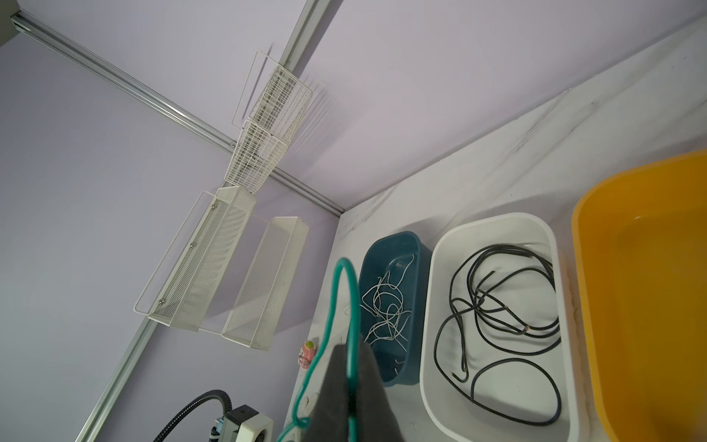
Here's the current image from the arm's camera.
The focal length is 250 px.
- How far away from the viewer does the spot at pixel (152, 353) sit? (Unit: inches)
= 22.7
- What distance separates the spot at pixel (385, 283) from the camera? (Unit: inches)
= 21.6
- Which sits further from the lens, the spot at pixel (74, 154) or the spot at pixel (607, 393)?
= spot at pixel (74, 154)
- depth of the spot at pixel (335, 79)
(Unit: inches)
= 20.7
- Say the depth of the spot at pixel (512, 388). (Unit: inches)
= 11.5
